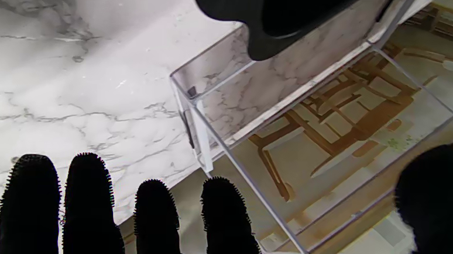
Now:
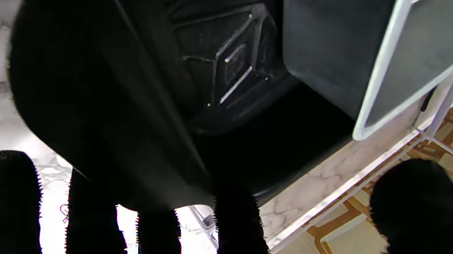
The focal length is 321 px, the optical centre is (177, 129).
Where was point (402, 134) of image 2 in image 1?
[355, 44]
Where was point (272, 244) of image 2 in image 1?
[228, 144]
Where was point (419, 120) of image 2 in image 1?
[372, 31]
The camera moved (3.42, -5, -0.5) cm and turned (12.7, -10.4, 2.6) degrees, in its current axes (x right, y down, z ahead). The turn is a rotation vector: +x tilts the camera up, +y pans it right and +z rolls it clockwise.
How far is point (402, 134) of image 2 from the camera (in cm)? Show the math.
In image 1: (355, 44)
Lens distortion: small
Without the rotation = (355, 44) rotated by (-12.7, 10.4, -2.6) degrees = (429, 101)
Shift in y = 101 - 134 = -33 px
Pixels from centre = 101 - 129 = -28 px
Depth = (focal length * move down - pixels from centre * move ahead) / shift = (321 * (-5) - (-28) * (-0.5)) / (-33) = (-1605 - 14) / (-33) = -1619 / (-33) = 49.1 cm
